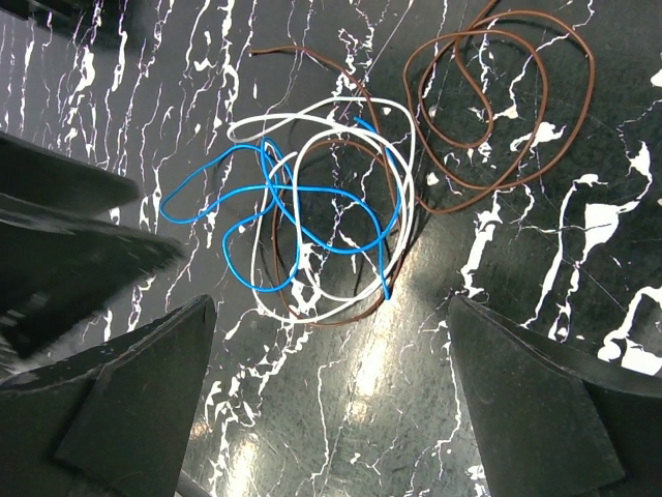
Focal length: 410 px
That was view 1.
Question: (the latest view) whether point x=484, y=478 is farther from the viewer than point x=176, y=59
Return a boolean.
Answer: False

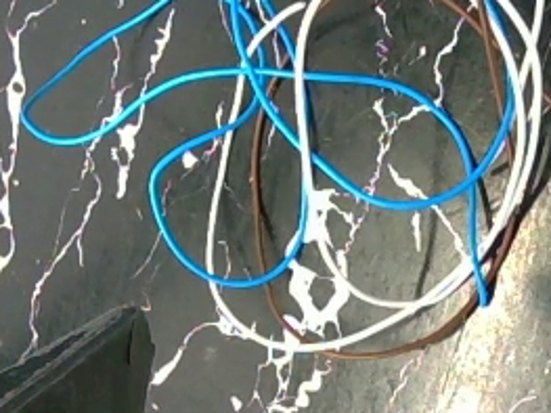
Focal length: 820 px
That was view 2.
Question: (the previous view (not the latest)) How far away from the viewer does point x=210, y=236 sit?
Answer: About 0.299 m

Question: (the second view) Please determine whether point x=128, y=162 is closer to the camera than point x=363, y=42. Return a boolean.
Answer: False

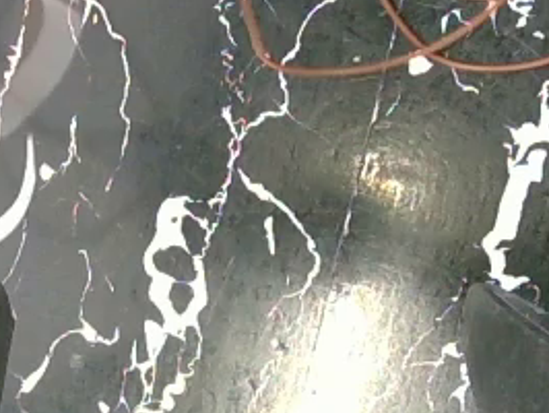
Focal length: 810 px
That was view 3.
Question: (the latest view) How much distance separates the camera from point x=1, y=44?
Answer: About 0.290 m

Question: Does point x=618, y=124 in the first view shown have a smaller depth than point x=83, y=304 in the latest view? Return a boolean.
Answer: True

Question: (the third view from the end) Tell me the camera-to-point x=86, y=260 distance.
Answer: About 0.168 m

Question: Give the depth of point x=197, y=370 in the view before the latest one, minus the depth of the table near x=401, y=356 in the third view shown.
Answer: 0.062 m

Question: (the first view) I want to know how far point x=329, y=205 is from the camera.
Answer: About 0.247 m

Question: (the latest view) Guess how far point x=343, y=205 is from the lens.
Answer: About 0.228 m

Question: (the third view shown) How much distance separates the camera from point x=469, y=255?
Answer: About 0.212 m

